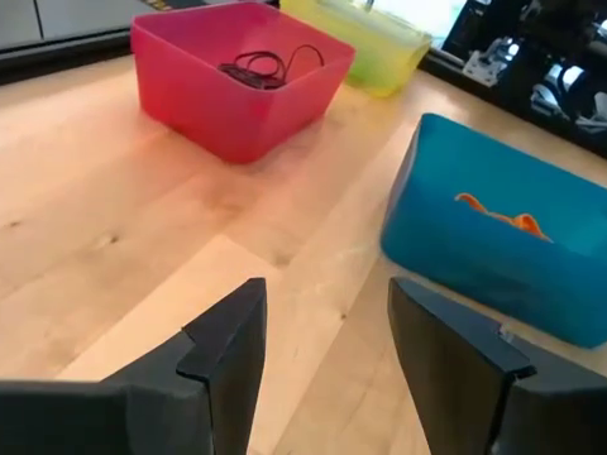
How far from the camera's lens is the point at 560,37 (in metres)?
0.565

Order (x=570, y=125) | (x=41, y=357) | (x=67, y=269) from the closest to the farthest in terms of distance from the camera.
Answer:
(x=41, y=357)
(x=67, y=269)
(x=570, y=125)

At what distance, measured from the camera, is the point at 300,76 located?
1.430 feet

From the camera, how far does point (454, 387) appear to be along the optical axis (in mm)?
74

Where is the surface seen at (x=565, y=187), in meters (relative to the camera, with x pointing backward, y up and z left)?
(-0.343, 0.033, -0.216)

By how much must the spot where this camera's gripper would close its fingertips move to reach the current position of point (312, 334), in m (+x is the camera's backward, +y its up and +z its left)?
(-0.116, -0.039, 0.001)

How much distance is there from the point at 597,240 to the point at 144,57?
0.387 meters

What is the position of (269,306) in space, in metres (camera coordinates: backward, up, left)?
(-0.230, -0.045, 0.019)

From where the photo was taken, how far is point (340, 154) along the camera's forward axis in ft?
1.246

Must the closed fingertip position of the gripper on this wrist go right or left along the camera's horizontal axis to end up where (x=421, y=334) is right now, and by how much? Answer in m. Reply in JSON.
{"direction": "right", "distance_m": 0.018}

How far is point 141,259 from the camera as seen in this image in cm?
22.6

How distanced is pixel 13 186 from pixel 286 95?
18.5 cm

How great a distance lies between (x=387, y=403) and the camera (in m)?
0.209

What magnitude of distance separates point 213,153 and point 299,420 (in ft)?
0.680

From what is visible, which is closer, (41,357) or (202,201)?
(41,357)

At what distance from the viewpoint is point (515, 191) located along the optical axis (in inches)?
13.93

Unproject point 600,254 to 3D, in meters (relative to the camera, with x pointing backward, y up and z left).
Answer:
(-0.339, -0.022, -0.242)

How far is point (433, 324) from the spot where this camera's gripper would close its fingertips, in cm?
3.4

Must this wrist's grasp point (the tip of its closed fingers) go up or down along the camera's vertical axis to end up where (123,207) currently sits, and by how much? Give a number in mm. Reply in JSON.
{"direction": "up", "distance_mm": 32}

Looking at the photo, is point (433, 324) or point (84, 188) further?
point (84, 188)

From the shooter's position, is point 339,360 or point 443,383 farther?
point 339,360

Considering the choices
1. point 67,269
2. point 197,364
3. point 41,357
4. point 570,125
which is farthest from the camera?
point 570,125

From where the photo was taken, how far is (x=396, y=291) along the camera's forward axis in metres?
0.102

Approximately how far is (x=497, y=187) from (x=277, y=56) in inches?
10.18

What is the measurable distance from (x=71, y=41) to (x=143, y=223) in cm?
21.2

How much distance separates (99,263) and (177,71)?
0.149 m

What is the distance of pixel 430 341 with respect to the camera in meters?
0.083
